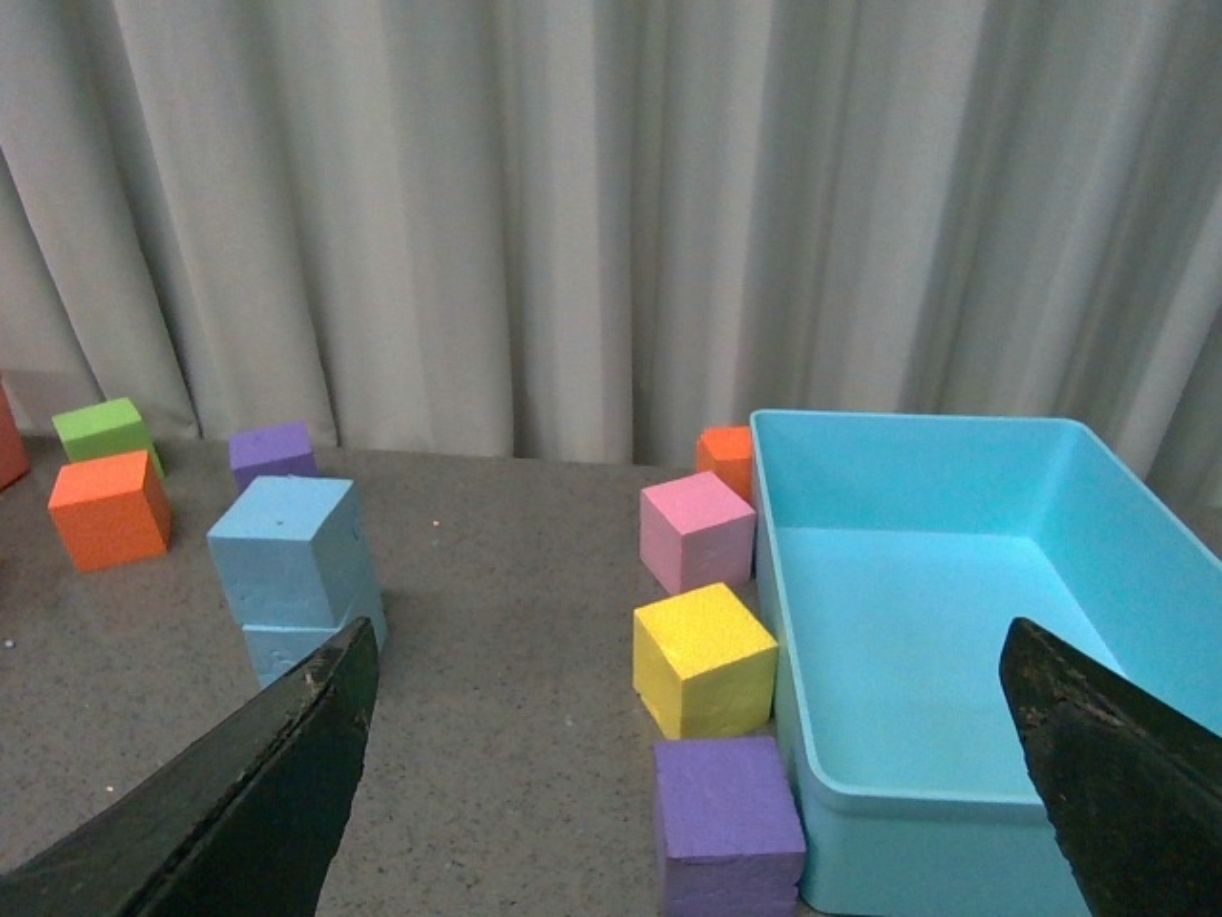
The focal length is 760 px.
The smooth blue block seen at 291,553 has a width of 7.9 cm.
The smooth blue block seen at 291,553 has a depth from the camera of 39.1 cm.
The large light blue bin seen at 913,533 is at a depth of 59.7 cm.
The distance from the smooth blue block seen at 291,553 to the large light blue bin seen at 913,533 is 45.3 cm.
